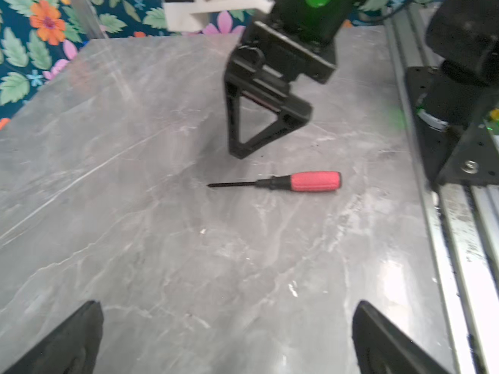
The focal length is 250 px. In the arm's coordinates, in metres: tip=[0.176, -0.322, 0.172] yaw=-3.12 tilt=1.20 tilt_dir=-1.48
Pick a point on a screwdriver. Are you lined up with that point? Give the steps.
Screwdriver: pixel (309, 181)
Where the gripper would land if lowered straight down: (267, 367)
Offset right in the image: about 0.067 m
Offset up in the image: about 0.162 m
Image right, in the arm's axes = (cos(yaw), sin(yaw)) = (cos(-3.12), sin(-3.12)) = (-1.000, -0.022)
Image up, in the arm's axes = (-sin(yaw), cos(yaw)) = (0.022, -1.000)
Move = offset right * image right + offset up * image up = 0.067 * (-1.000, -0.022) + 0.162 * (0.022, -1.000) = (-0.063, -0.163) m
New position = tip + move = (0.176, -0.322) + (-0.063, -0.163) = (0.113, -0.485) m
Distance to move = sqrt((-0.063)^2 + (-0.163)^2) = 0.175 m
Lined up (within 0.02 m)? 0.175 >= 0.02, so no
